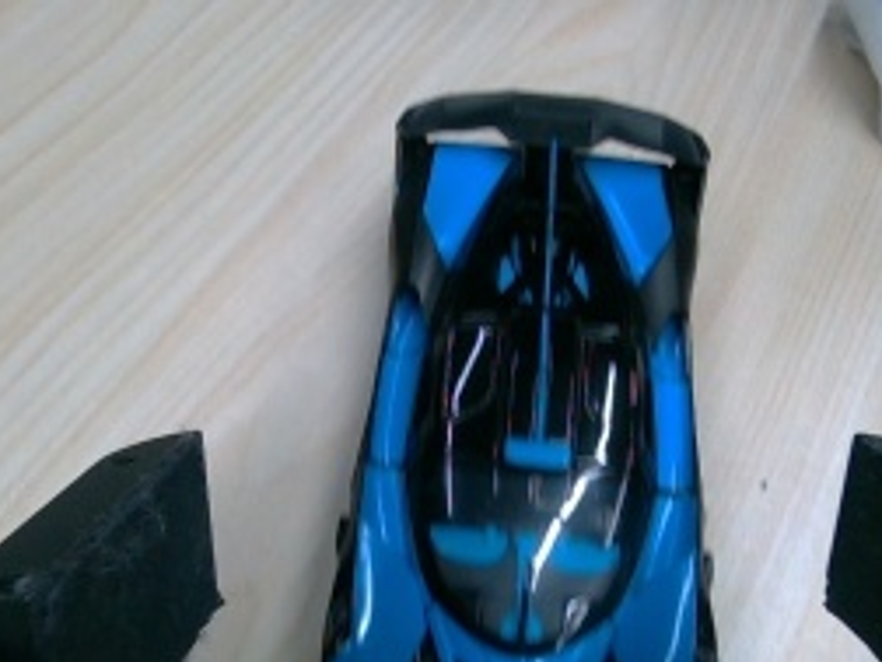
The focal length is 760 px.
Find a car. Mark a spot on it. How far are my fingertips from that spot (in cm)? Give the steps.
Where the fingertips would meet: pixel (520, 471), depth ≈ 11.4 cm
Car: pixel (519, 642), depth ≈ 12.8 cm
Forward = object depth - fingertip depth = 12.8 - 11.4 = 1.4 cm
Right of the fingertips ≈ 0.1 cm
Down from the fingertips ≈ 3.0 cm
Straight-line distance = √(forward² + right² + down²) = √(1.4² + 0.1² + 3.0²) = 3.3 cm
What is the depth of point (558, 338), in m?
0.149
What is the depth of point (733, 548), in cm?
16.0
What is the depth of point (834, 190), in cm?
20.3
